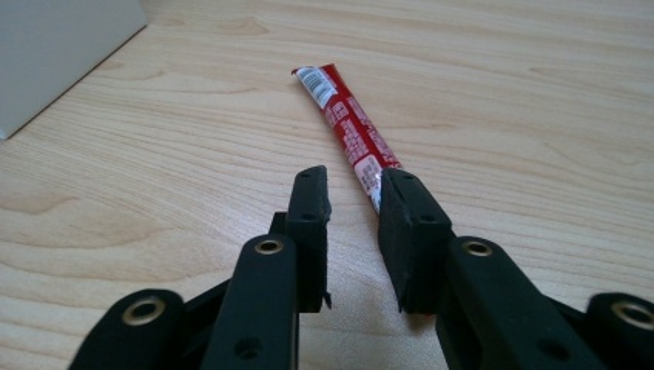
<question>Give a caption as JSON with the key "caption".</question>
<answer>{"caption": "A black gripper reaching toward a slim red packet on a light wooden surface"}</answer>
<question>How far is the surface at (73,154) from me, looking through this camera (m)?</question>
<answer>That's 0.174 meters.</answer>
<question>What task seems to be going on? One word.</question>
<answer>Grasping</answer>
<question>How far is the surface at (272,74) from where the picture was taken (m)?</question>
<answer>It's about 0.208 meters away.</answer>
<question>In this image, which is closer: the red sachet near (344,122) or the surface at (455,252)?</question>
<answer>Pretty sure it's the surface at (455,252).</answer>
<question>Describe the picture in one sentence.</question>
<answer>Two black gripper jaws are open near a narrow red packet with white print lying on a pale wood-grain surface, with a plain light-coloured object in the upper left corner.</answer>
